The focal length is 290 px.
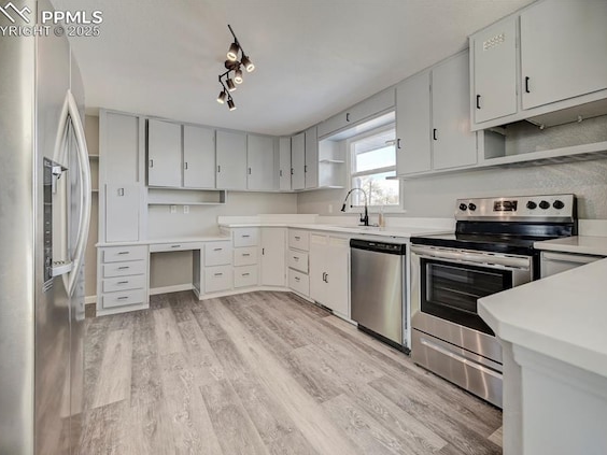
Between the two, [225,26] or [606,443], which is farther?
[225,26]

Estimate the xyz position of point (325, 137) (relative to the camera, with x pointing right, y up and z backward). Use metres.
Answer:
(0.30, 1.19, -3.84)

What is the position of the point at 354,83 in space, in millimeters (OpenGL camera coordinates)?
(495, 1378, -2779)

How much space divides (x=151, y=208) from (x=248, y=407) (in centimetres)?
323

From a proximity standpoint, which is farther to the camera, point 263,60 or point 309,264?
point 309,264

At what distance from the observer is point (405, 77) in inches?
104

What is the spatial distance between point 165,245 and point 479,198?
11.1 feet

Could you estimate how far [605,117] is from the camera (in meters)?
1.71

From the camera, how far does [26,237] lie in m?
0.78

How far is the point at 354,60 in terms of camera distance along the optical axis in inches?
93.7

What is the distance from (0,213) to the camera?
0.77 m

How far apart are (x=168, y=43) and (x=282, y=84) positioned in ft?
3.35

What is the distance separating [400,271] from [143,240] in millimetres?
2987

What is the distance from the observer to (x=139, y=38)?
2110mm

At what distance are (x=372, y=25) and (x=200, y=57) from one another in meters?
1.34

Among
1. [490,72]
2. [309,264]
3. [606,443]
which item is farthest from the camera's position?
[309,264]

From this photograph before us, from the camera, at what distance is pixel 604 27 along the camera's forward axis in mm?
1462

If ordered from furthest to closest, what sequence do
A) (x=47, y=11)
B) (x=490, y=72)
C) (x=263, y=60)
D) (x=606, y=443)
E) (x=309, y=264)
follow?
(x=309, y=264) > (x=263, y=60) > (x=490, y=72) > (x=47, y=11) > (x=606, y=443)

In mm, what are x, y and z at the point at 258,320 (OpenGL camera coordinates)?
(-450, -947, -3009)

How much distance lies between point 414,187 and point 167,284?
11.5ft

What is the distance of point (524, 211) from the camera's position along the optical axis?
1972 millimetres

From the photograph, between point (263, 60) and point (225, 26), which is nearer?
point (225, 26)

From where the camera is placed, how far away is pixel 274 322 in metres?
2.94
